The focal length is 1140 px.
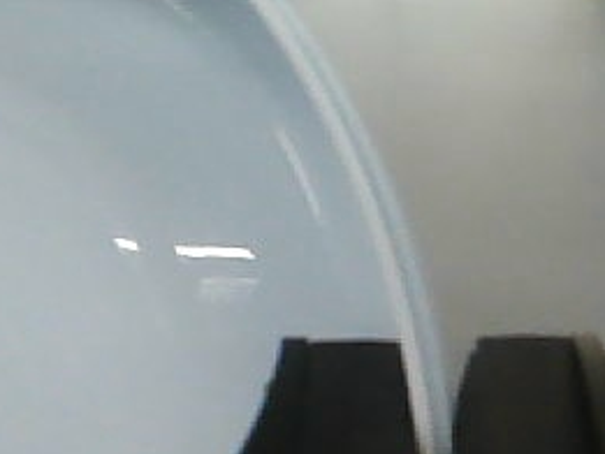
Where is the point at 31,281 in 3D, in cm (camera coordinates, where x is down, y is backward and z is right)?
(0.7, -17.0, -3.8)

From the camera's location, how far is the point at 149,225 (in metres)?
0.167

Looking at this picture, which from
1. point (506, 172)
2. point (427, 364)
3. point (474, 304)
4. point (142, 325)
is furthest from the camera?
point (506, 172)

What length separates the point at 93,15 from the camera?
16.8 centimetres

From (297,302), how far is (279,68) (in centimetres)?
3.2

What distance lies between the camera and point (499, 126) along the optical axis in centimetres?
249.1

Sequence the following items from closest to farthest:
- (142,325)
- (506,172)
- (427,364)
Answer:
1. (427,364)
2. (142,325)
3. (506,172)

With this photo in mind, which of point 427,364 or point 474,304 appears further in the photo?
point 474,304

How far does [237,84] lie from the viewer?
153 millimetres

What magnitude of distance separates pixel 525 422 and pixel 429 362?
0.015 metres

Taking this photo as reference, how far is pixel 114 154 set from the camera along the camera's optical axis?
16.7 centimetres

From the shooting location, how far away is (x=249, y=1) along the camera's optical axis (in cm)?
14.0

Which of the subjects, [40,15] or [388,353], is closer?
[388,353]

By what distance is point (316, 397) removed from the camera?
0.343 feet

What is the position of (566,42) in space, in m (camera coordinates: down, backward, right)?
(-0.474, -2.887, 0.679)

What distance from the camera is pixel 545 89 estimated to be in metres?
2.638

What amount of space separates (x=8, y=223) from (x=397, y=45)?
289.8 cm

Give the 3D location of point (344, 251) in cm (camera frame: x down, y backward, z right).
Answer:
(0.3, -14.2, 0.5)

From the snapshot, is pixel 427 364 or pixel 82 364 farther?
pixel 82 364

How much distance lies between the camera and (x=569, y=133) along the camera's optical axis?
2.413m

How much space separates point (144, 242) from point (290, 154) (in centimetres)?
2.9

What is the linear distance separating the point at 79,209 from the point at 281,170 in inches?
1.30
